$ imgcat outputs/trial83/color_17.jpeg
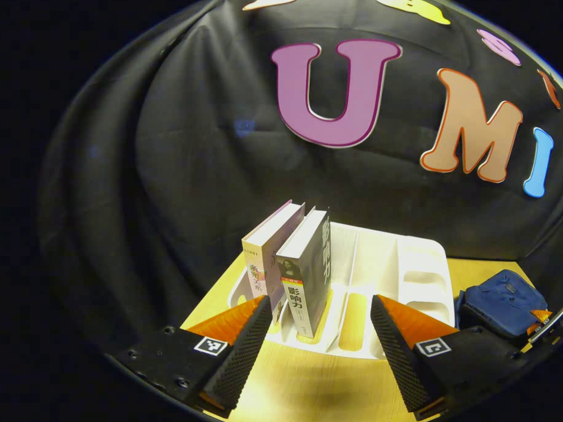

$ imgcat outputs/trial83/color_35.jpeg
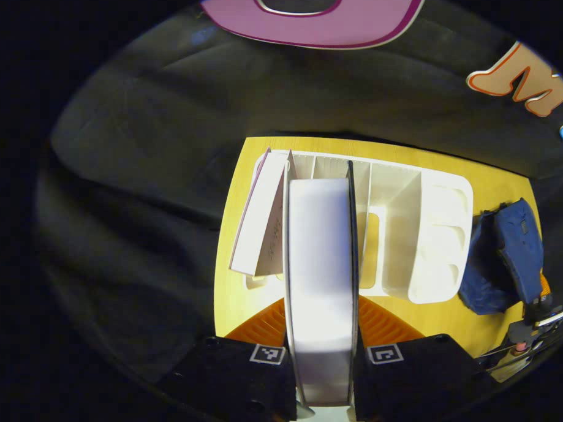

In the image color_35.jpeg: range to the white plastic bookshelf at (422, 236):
9 inches
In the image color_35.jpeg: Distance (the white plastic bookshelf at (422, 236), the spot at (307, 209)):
9 inches
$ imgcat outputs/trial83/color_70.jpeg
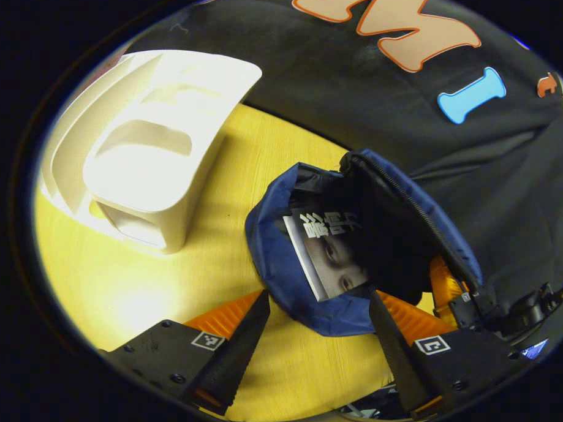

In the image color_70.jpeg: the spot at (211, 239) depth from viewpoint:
10 inches
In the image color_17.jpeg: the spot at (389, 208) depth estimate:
17 inches
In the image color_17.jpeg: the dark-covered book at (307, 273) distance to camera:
9 inches
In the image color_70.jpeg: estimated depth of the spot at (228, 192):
12 inches
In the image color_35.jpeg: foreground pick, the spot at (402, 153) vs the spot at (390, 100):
the spot at (390, 100)
